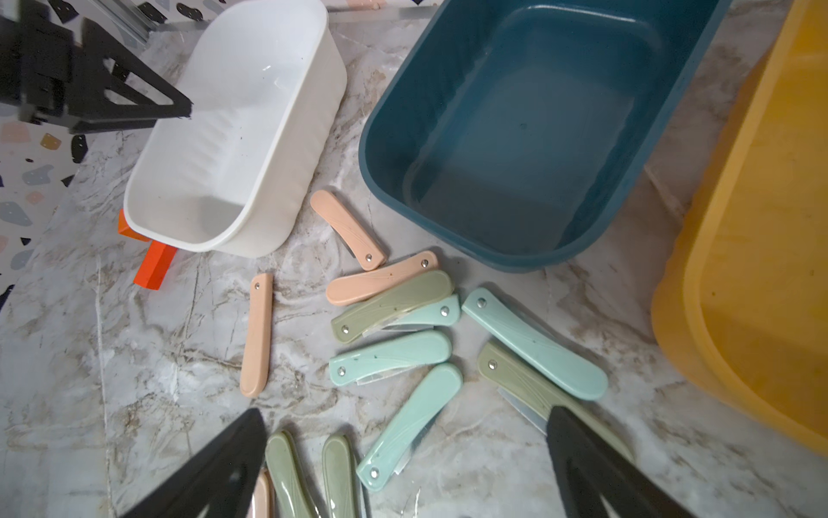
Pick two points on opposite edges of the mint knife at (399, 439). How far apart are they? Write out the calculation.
True span ≈ 9.9 cm
Endpoints: (366, 486), (454, 365)
Apparent span = √((454 - 366)² + (486 - 365)²) = 150 px
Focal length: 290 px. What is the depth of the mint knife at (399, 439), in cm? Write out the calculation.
Distance = focal length × true span / apparent span = 290 × 9.9 / 150 = 19.1 cm
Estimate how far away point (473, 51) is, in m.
0.259
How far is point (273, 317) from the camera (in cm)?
26.7
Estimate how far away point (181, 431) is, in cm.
26.3
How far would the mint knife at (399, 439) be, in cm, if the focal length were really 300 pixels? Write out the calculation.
Distance = focal length × true span / apparent span = 300 × 9.9 / 150 = 19.8 cm
